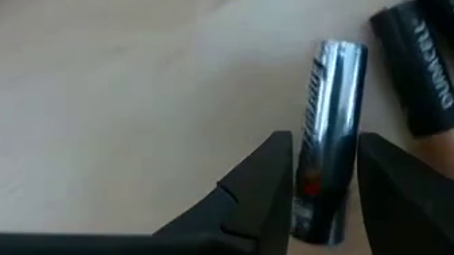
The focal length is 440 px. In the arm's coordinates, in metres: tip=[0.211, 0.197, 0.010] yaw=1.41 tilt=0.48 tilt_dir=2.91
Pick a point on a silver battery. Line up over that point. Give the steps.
Silver battery: at (330, 136)
Where the gripper would land: (326, 156)
Error right in the image ~ 0.000 m
Error up in the image ~ 0.004 m
Image right, in the arm's axes = (cos(yaw), sin(yaw)) = (cos(1.41), sin(1.41)) = (0.160, 0.987)
Image up, in the arm's axes = (-sin(yaw), cos(yaw)) = (-0.987, 0.160)
Move = error right * image right + error up * image up = 0.000 * (0.160, 0.987) + 0.004 * (-0.987, 0.160) = (-0.004, 0.001) m
Target = tip + move = (0.211, 0.197) + (-0.004, 0.001) = (0.207, 0.198) m
Distance to move = sqrt((-0.004)**2 + 0.001**2) = 0.004 m
Already lined up (within 0.02 m)? 0.004 < 0.02, so yes
